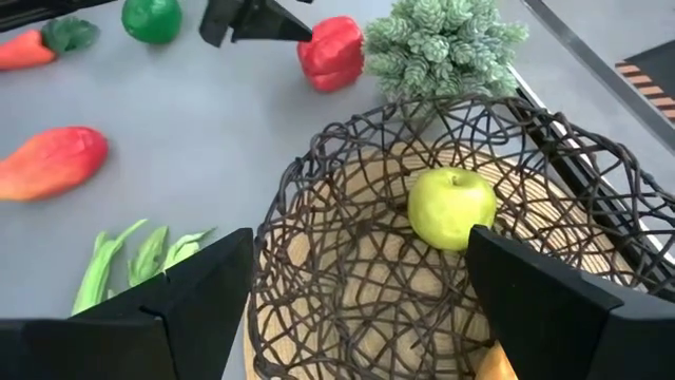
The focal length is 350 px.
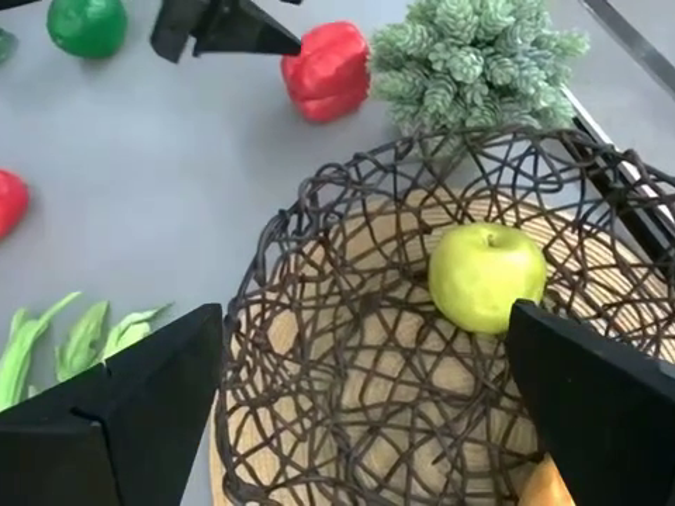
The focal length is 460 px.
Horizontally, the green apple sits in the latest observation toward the right.
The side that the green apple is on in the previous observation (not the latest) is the right.
